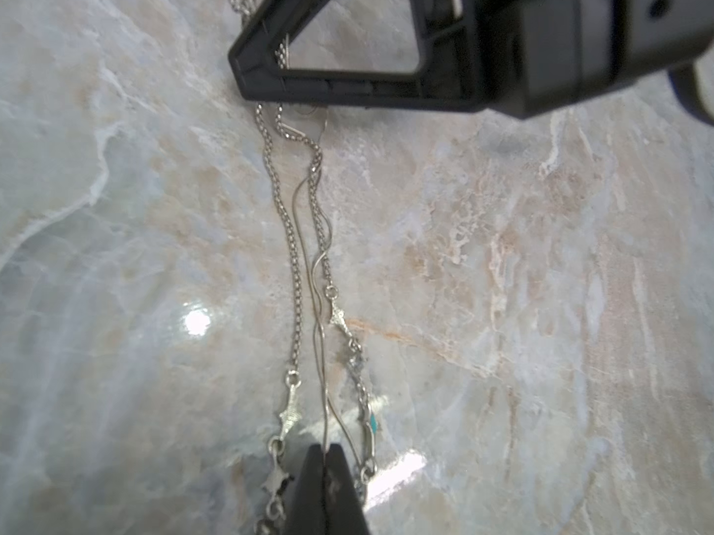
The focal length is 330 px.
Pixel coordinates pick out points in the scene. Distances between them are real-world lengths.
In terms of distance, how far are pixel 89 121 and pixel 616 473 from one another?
24.2cm

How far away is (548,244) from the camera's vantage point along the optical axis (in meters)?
0.18

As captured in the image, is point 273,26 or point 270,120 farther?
point 270,120

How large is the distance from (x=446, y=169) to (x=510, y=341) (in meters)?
0.08

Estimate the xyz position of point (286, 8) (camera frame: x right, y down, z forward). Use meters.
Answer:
(-0.022, -0.074, 0.099)

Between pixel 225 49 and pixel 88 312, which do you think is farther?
pixel 225 49

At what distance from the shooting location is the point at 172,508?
79 mm

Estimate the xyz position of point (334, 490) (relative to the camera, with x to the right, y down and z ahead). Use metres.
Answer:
(-0.005, 0.047, 0.073)

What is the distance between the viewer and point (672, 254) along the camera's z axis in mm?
240

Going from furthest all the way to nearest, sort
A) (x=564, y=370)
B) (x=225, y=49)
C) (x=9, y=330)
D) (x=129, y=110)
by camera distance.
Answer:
(x=564, y=370) → (x=225, y=49) → (x=129, y=110) → (x=9, y=330)

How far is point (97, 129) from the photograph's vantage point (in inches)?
3.72

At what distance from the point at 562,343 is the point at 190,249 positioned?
16.6 cm

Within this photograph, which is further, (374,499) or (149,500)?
(374,499)

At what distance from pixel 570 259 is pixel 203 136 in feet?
0.61

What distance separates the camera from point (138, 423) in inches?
3.15

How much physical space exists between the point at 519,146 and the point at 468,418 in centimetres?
14.3

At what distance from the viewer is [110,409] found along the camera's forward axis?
7.8 cm

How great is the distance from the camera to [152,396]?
83 millimetres

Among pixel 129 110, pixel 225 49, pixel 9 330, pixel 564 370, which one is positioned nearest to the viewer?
pixel 9 330

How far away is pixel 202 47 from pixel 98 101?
0.04m

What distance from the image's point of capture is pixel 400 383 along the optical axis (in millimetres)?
119

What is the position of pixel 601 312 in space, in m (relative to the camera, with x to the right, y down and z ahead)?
(0.126, 0.022, 0.185)

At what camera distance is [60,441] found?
72 mm
